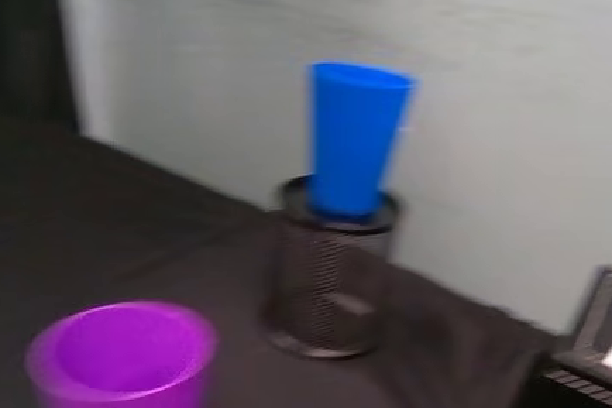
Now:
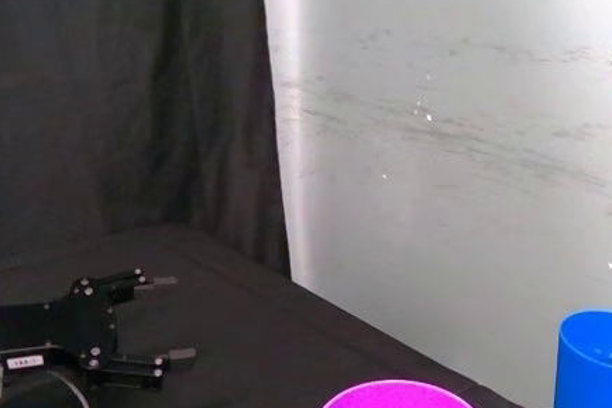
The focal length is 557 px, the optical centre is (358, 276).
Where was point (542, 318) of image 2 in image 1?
hidden
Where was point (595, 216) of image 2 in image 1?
hidden
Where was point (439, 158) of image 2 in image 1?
[244, 25]
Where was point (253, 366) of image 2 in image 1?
[22, 187]
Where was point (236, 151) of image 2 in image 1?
[13, 2]
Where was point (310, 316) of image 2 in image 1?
[96, 155]
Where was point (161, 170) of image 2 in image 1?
out of view
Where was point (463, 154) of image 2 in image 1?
[268, 20]
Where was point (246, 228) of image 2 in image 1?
[30, 97]
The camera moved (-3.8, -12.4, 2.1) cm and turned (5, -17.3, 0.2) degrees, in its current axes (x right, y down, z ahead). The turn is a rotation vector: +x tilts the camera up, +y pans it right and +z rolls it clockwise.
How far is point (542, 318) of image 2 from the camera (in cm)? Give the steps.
Same point in image 1: hidden, so can't triangulate
Estimated depth ≈ 82.5 cm
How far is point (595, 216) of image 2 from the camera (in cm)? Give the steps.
Same point in image 1: hidden, so can't triangulate
Estimated depth ≈ 72.0 cm
